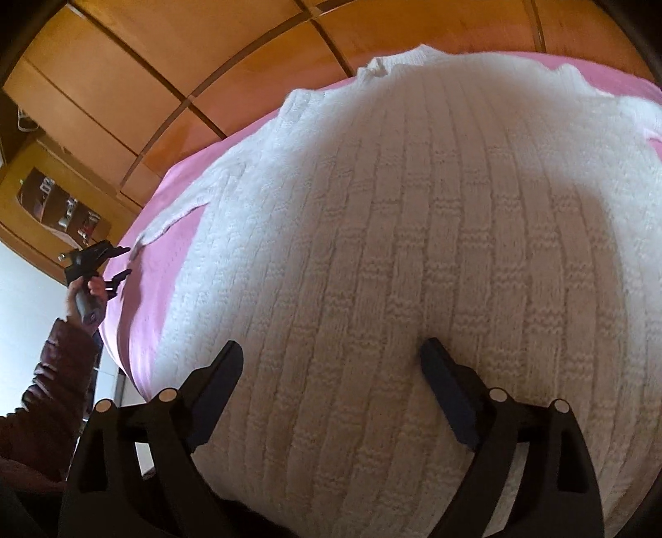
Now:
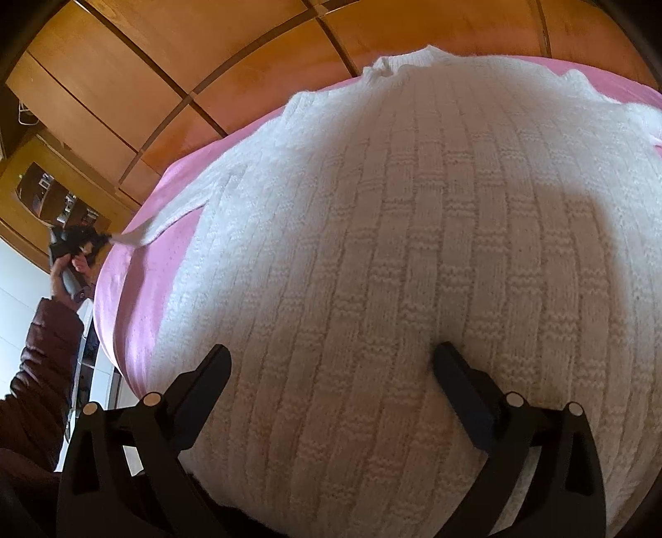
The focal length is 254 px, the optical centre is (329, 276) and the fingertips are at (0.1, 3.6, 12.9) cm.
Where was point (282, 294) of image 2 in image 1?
[277, 292]
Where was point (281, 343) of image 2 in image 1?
[276, 338]
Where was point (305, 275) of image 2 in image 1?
[298, 273]
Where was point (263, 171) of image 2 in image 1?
[261, 173]
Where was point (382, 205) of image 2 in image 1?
[371, 206]
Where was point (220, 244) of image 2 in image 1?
[219, 245]
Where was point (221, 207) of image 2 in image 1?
[221, 209]
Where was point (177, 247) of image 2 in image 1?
[178, 248]
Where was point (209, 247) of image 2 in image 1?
[209, 248]
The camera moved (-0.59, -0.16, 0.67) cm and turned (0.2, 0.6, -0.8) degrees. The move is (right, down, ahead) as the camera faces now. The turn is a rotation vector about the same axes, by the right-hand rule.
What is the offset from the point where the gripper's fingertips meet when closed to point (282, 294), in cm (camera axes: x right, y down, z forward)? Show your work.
In image 1: (277, 292)
Lens distortion: small
With the camera's turn undone = (277, 292) rotated by (-0.2, -0.6, 0.8) degrees = (274, 292)
Shift in x = 274 − 282 = -8 px, too small to triangulate
Depth ≈ 14.7 cm
Right of the camera = (x − centre x) × depth / focal length = (282 − 329) × 14.7 / 254 = -2.7 cm
Down from the camera = (y − centre y) × depth / focal length = (294 − 276) × 14.7 / 254 = 1.0 cm
From the fingertips = (right, down, depth) − fingertips = (-2.7, 1.0, 14.7) − (0.1, 3.6, 12.9) = (-2.8, -2.6, 1.8) cm
Between the fingers? no
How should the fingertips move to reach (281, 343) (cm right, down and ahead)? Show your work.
In image 1: (276, 338)
Lens distortion: small
With the camera's turn undone = (276, 338) rotated by (-0.2, -0.6, 0.8) degrees = (272, 338)
Shift in x = 272 − 281 = -9 px, too small to triangulate
Depth ≈ 13.4 cm
Right of the camera = (x − centre x) × depth / focal length = (281 − 329) × 13.4 / 254 = -2.5 cm
Down from the camera = (y − centre y) × depth / focal length = (343 − 276) × 13.4 / 254 = 3.5 cm
From the fingertips = (right, down, depth) − fingertips = (-2.5, 3.5, 13.4) − (0.1, 3.6, 12.9) = (-2.6, -0.1, 0.5) cm
Between the fingers? maybe
